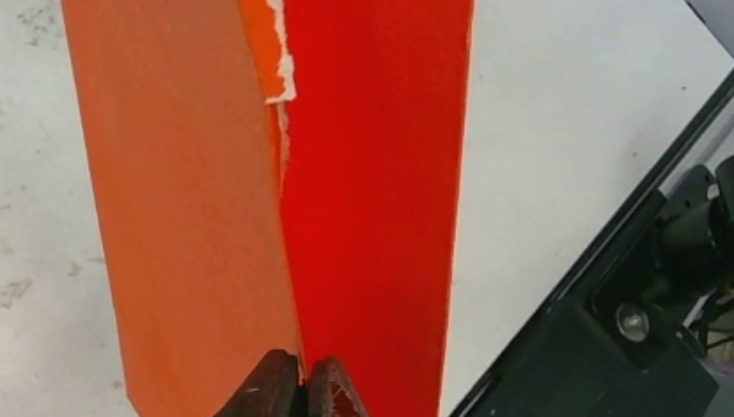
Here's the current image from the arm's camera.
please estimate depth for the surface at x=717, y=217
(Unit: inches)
21.6in
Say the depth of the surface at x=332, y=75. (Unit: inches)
5.1in
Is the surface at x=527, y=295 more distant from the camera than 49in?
Nope
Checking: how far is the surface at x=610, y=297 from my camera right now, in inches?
22.4in
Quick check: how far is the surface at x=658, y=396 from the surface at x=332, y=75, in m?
0.506m
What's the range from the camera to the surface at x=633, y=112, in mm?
668mm
